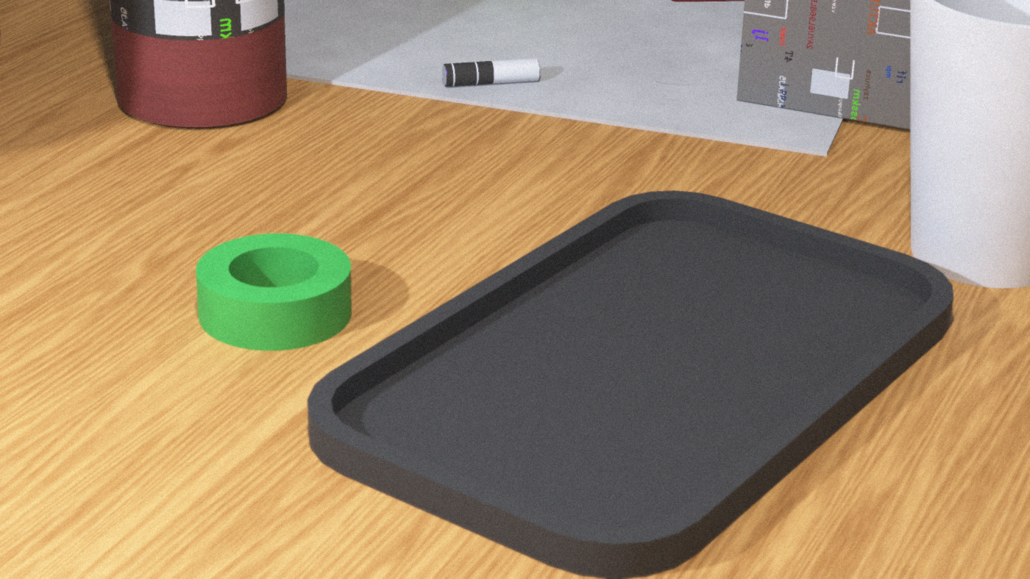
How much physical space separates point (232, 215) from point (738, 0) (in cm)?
35.0

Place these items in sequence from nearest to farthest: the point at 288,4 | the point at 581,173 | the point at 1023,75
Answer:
the point at 1023,75
the point at 581,173
the point at 288,4

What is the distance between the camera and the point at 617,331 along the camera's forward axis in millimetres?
706

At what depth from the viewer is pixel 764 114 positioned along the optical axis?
89.3cm

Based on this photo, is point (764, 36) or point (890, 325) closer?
point (890, 325)

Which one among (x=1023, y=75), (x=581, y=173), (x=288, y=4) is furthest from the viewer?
(x=288, y=4)

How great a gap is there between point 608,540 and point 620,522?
1.02 inches

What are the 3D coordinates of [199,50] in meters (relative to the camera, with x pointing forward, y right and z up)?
(0.848, -0.135, 0.102)

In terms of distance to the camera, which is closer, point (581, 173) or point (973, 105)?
point (973, 105)

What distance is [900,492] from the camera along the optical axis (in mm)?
624

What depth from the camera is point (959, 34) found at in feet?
2.310

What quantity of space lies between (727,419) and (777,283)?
10.3cm

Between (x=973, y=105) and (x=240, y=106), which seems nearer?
(x=973, y=105)

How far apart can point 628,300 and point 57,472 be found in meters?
0.219

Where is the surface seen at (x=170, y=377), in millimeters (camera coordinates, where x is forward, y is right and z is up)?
(676, -117, -30)

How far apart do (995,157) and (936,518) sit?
16.7 cm

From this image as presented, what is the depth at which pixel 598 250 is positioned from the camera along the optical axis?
763 mm

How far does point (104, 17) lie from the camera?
38.98 inches

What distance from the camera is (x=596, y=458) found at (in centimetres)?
63.1

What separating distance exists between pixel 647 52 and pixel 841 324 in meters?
0.280

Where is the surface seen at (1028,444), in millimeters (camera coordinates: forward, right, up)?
(651, 168, -51)

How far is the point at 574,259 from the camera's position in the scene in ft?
2.473

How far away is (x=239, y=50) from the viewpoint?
0.855 m
